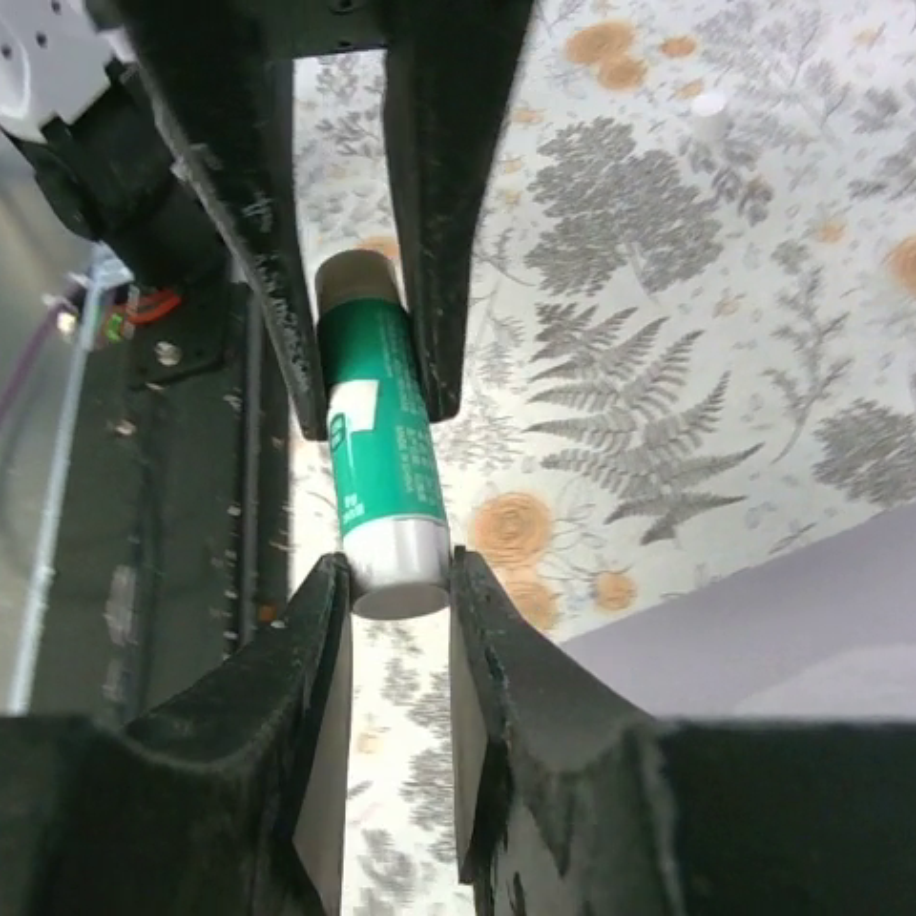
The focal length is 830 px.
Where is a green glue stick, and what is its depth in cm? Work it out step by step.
Position in the image: (384, 466)
Edges: (329, 442), (428, 426)
Size in pixels = √((428 − 329)² + (442 − 426)²) = 100 px
True size ≈ 1.9 cm
Depth = focal length × true size ÷ size in pixels = 830 × 1.9 ÷ 100 = 15.8 cm
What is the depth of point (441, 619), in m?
0.381
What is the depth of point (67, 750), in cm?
3.3
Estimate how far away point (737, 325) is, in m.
0.408
